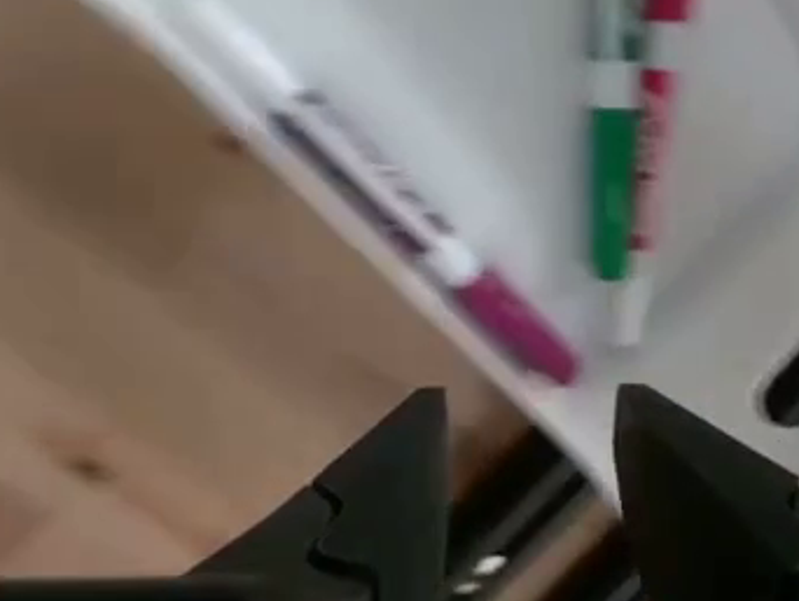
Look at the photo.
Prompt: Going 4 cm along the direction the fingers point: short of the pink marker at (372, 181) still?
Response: yes

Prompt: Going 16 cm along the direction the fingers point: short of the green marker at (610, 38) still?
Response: no

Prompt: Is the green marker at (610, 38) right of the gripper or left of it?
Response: I'm going with right.

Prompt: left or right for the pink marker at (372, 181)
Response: Left, as far as I can tell.

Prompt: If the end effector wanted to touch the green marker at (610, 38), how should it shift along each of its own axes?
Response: Move 2.6 cm right, 4.7 cm up and 10.5 cm forward.

